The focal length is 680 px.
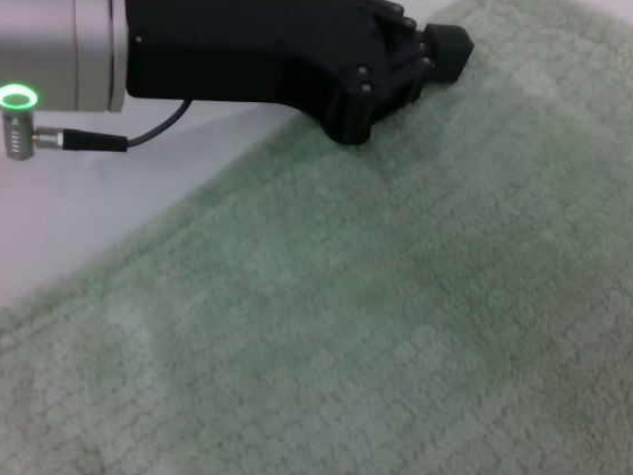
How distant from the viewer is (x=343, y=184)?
28.8 cm

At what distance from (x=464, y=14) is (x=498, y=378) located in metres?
0.175

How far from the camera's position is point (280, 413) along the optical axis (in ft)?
0.800

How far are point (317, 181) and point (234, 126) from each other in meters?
0.057

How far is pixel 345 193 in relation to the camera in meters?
0.286

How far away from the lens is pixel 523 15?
0.312m

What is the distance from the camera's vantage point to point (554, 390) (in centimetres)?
22.8

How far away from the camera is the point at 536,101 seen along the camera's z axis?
0.949 feet

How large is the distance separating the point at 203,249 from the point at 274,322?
0.158ft

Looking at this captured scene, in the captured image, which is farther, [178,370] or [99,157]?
[99,157]

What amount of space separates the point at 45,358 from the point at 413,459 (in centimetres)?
15.1

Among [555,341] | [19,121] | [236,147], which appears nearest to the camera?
[555,341]

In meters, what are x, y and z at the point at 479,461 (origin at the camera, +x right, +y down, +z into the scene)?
(0.053, 0.072, 0.221)

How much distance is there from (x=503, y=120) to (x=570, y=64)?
40mm

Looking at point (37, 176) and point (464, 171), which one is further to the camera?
point (37, 176)

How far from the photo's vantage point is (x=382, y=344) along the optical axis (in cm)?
24.9

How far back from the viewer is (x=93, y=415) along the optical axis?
0.259 metres

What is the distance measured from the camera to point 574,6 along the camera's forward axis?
308 millimetres

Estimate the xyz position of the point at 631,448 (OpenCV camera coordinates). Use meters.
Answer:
(0.098, 0.066, 0.214)

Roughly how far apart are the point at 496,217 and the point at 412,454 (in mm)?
97

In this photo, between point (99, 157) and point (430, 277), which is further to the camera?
point (99, 157)

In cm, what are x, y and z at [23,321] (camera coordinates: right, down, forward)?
(-12.0, 3.4, 28.5)

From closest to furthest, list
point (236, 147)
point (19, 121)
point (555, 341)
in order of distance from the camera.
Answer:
point (555, 341) → point (19, 121) → point (236, 147)
